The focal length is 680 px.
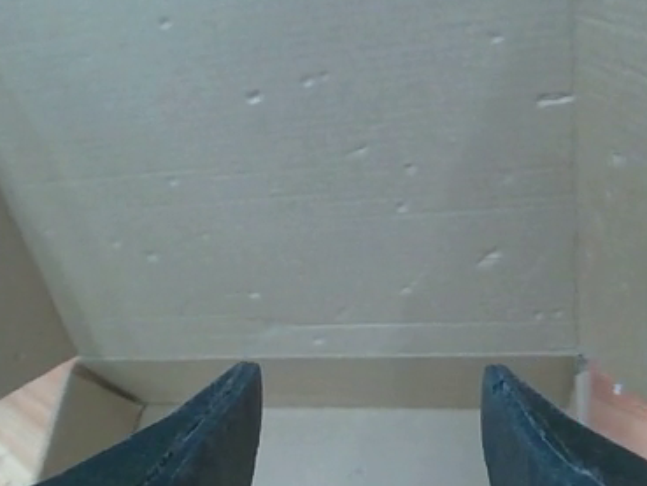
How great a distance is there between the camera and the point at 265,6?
242 mm

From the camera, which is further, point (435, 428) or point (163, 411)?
point (163, 411)

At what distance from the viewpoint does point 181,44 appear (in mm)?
257

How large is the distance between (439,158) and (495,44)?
0.152 ft

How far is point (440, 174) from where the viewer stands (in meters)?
0.259

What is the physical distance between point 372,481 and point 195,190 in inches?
6.76

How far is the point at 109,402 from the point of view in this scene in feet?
1.224

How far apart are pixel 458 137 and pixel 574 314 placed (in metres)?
0.091

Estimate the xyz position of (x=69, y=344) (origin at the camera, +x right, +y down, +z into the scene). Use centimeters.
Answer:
(-12.9, 5.2, 35.4)

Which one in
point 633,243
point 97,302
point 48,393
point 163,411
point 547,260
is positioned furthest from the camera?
point 48,393

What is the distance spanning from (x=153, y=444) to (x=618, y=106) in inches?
6.77

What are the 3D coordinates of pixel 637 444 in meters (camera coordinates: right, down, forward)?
(0.152, 0.097, 0.312)

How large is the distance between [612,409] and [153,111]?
0.253 meters

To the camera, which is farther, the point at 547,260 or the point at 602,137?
the point at 547,260

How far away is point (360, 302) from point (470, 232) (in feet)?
0.195

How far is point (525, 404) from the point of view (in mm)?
113

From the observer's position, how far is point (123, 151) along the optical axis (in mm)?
288

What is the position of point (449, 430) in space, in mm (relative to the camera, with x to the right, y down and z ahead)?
(65, 97, 343)

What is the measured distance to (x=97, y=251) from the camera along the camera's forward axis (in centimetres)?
32.0

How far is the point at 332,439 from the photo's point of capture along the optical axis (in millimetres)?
359

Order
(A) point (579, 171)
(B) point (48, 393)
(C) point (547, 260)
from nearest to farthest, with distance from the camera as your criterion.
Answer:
1. (A) point (579, 171)
2. (C) point (547, 260)
3. (B) point (48, 393)

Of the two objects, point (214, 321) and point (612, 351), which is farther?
point (214, 321)

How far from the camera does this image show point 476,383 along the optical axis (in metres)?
0.317
